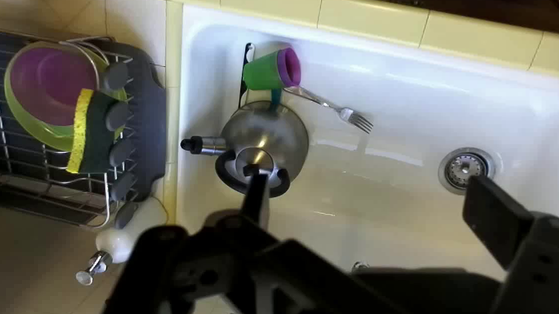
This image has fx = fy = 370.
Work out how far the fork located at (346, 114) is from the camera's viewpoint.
77.1 cm

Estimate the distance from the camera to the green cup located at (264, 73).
73.9 cm

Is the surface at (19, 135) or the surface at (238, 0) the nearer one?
the surface at (238, 0)

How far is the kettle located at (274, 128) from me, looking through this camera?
73.3 cm

